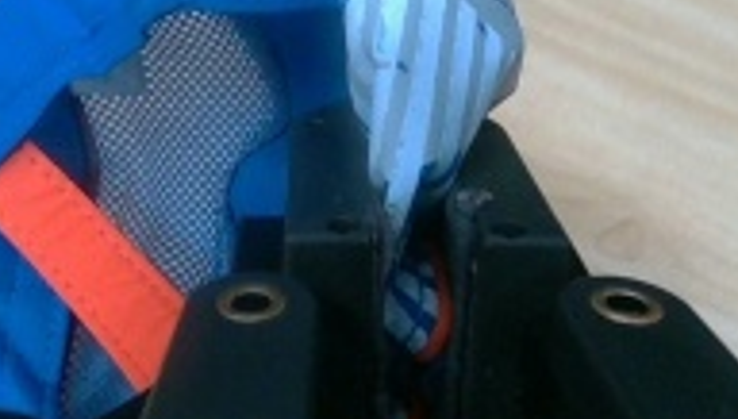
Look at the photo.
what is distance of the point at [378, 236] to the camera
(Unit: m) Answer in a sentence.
Along the camera's viewing axis, the point at [378, 236] is 0.085 metres out.
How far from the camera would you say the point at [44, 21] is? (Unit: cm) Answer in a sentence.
The distance from the camera to the point at [44, 21] is 11.3 centimetres.
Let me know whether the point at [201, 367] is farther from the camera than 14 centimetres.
no
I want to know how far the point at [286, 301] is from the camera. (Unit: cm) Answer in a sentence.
Measured from the camera, the point at [286, 301] is 7.4 centimetres away.
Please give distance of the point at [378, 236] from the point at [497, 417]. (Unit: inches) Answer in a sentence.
A string stretched from the point at [378, 236] to the point at [497, 417] would measure 0.9 inches.
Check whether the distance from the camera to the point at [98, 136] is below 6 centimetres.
no
